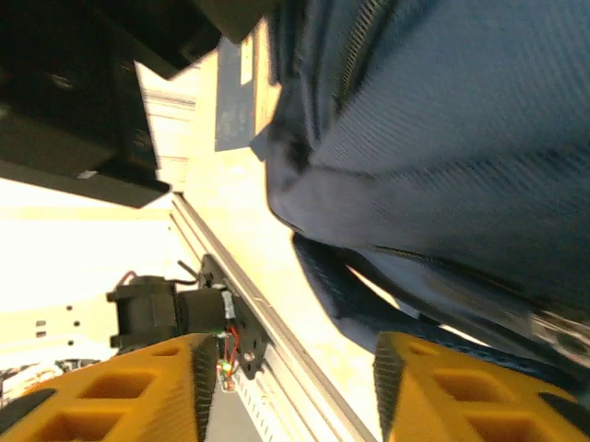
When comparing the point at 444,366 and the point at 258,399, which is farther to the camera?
the point at 258,399

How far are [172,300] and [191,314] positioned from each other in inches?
1.12

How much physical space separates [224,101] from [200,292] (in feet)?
0.876

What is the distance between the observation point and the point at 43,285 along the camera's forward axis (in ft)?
2.097

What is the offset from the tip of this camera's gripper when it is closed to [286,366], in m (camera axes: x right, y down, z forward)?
(-0.012, 0.121, 0.289)

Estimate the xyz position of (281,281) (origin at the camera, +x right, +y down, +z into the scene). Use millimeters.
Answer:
(-16, 66, 387)

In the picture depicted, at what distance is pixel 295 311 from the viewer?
14.44 inches

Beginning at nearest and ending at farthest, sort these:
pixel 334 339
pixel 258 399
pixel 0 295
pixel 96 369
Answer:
pixel 96 369 < pixel 334 339 < pixel 258 399 < pixel 0 295

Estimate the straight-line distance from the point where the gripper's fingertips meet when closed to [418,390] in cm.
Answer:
3.6

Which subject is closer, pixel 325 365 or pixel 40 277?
pixel 325 365

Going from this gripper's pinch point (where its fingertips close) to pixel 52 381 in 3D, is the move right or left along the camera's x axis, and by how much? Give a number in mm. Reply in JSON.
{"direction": "left", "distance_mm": 47}

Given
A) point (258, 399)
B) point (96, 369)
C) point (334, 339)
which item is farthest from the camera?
point (258, 399)

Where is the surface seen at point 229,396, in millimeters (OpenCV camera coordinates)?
(-95, 250, 506)

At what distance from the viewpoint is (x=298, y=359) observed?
36.3 cm

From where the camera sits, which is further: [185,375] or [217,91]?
[217,91]

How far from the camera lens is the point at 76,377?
0.068 metres

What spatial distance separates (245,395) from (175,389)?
446mm

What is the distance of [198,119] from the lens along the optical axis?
1.977 ft

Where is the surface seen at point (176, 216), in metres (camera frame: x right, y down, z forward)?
(-0.234, -0.006, 0.701)

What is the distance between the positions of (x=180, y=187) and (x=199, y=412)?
65.9cm

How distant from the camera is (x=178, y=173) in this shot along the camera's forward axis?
690 mm

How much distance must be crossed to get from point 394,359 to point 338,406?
26.6 cm

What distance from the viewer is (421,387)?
0.065 meters

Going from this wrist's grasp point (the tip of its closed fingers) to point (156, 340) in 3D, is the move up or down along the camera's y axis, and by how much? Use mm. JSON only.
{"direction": "down", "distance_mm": 97}

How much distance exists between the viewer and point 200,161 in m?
0.596

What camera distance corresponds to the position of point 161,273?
0.754m

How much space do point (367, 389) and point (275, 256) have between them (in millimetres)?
169
